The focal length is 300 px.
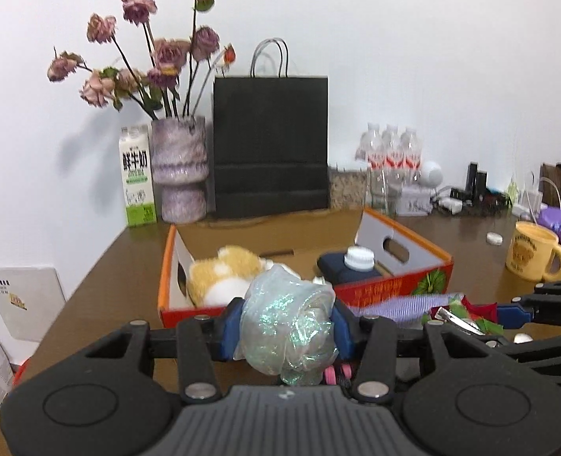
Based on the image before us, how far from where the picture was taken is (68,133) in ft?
2.06

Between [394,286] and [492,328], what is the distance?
0.461 ft

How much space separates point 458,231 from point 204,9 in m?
0.69

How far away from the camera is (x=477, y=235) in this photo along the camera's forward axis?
57.1 cm

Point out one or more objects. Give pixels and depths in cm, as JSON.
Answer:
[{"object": "milk carton", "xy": [138, 176], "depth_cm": 61.6}, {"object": "red cardboard box", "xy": [392, 289], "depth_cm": 28.8}, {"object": "black paper bag", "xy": [271, 145], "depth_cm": 62.7}, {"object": "white cap", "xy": [494, 238], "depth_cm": 53.3}, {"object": "brown bench", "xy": [467, 239], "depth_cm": 54.9}, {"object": "yellow mug", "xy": [537, 250], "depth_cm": 35.4}]

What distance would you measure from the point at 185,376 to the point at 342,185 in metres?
0.66

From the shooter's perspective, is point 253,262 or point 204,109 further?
point 204,109

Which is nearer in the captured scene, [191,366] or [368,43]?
[191,366]

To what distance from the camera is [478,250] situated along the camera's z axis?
49.7 cm

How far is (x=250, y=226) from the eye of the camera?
0.47 m

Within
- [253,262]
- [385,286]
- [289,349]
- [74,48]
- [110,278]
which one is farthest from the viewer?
[74,48]

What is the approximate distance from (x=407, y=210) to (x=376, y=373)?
27.91 inches

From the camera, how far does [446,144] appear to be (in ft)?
2.62

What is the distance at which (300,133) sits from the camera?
62.3 centimetres

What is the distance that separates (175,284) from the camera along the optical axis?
30.3 centimetres

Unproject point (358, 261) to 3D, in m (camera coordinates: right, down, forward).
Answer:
(0.102, 0.044, 0.375)

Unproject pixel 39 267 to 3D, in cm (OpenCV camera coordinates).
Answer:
(-80.2, 12.7, 73.2)

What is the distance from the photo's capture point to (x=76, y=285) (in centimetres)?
77.7
